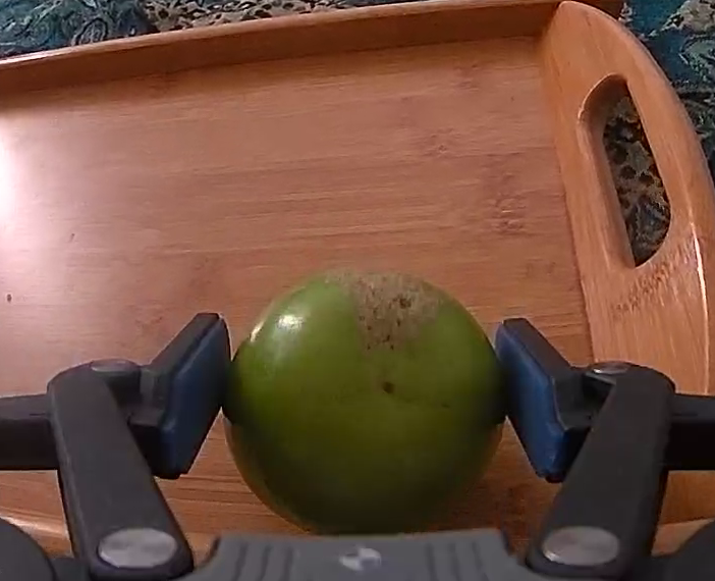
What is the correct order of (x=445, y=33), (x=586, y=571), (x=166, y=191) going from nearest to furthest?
(x=586, y=571)
(x=166, y=191)
(x=445, y=33)

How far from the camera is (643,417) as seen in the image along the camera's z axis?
85 mm

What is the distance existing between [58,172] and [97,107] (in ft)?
0.158

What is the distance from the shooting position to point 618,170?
0.820 ft

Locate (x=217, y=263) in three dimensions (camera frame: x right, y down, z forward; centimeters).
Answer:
(-4.6, -0.8, 24.9)

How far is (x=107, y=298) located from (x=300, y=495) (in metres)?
0.148

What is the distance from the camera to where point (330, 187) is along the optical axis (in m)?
0.266

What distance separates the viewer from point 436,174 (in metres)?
0.261

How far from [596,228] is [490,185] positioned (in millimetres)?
47

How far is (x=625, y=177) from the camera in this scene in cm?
24.5

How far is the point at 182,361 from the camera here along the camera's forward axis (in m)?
0.111

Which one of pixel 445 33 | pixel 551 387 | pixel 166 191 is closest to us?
pixel 551 387

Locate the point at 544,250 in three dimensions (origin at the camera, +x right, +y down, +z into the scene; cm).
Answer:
(5.7, -1.1, 22.7)

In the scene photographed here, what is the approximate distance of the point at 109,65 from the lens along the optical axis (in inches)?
13.59

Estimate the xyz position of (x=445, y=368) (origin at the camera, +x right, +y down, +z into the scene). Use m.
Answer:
(0.014, 0.012, 0.119)

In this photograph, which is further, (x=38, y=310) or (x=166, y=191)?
(x=166, y=191)

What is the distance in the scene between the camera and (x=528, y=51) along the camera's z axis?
1.003 ft

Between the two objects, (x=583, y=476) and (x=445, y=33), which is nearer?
(x=583, y=476)

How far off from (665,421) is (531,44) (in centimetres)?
26.0

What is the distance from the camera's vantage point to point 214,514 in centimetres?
17.6

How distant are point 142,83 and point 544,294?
22.6cm

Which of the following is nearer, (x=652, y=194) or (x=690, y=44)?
(x=652, y=194)

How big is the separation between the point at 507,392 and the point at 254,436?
0.137ft
